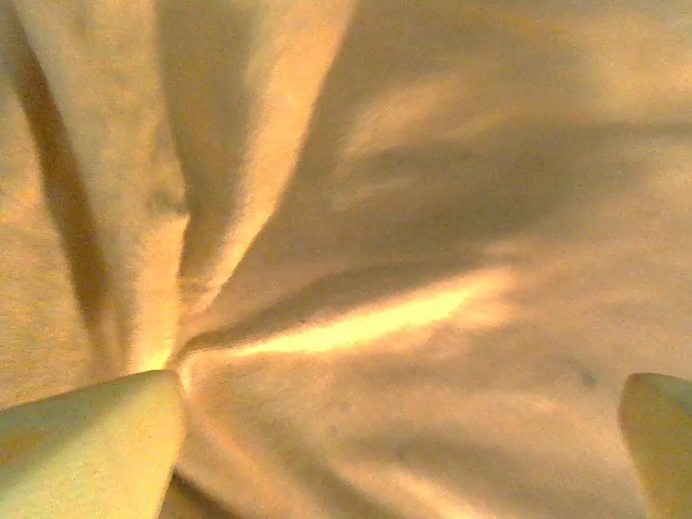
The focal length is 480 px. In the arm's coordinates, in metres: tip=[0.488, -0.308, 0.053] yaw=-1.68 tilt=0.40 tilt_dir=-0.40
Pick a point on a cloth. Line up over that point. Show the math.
Cloth: at (413, 186)
Spot straight below the gripper: (385, 341)
Gap right in the image: about 0.008 m
Gap up in the image: about 0.041 m
Image right, in the arm's axes = (cos(yaw), sin(yaw)) = (cos(-1.68), sin(-1.68)) = (-0.109, -0.994)
Image up, in the arm's axes = (-sin(yaw), cos(yaw)) = (0.994, -0.109)
Move = gap right * image right + gap up * image up = 0.008 * (-0.109, -0.994) + 0.041 * (0.994, -0.109) = (0.040, -0.012) m
New position = tip + move = (0.488, -0.308) + (0.040, -0.012) = (0.528, -0.320) m
Length of the move = sqrt(0.040^2 + (-0.012)^2) = 0.042 m
Lined up to begin with (within 0.02 m)? 0.042 >= 0.02, so no
